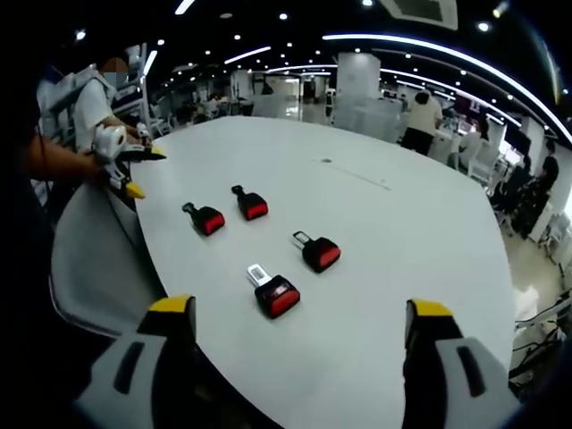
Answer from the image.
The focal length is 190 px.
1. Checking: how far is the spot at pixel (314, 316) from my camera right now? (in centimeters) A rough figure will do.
approx. 23 cm
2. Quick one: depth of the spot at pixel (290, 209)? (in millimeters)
approx. 422 mm
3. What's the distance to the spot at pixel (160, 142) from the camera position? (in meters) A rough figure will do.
approx. 1.11 m
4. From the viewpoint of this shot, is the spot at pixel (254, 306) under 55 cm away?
yes
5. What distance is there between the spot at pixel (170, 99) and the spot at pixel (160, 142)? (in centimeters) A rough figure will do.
approx. 514 cm
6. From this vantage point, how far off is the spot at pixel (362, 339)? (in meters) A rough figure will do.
approx. 0.20 m
